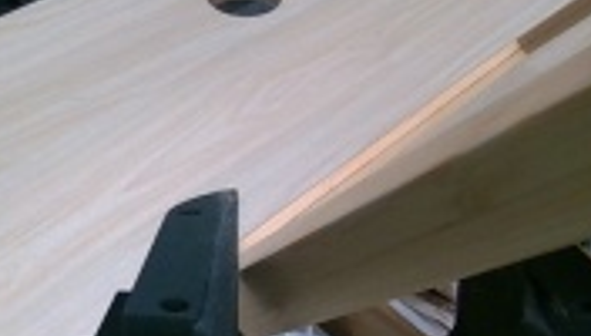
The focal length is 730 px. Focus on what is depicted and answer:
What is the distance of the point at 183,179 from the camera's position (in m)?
0.37

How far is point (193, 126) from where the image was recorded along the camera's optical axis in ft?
1.30

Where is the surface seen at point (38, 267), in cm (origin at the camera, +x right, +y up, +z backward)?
(-11.5, -4.5, -32.3)

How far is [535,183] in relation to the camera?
6.7 cm

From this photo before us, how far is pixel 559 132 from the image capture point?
0.06 meters

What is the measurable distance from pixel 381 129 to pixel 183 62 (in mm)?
125

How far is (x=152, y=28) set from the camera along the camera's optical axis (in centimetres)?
46.0

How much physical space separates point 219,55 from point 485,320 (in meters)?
0.37

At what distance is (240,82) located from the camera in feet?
1.40

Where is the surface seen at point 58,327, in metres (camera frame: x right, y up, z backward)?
(-0.099, -0.067, -0.301)

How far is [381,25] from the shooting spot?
47.9cm

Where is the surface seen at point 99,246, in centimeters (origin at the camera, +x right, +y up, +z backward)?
(-9.0, -3.7, -33.4)

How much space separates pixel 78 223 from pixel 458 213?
0.964ft

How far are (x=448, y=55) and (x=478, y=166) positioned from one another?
402 millimetres

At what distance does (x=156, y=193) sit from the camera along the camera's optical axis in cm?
36.0

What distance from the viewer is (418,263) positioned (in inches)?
3.27

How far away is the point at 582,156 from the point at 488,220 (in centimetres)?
1.3

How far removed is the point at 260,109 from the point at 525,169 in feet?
1.14

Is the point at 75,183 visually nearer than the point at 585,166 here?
No
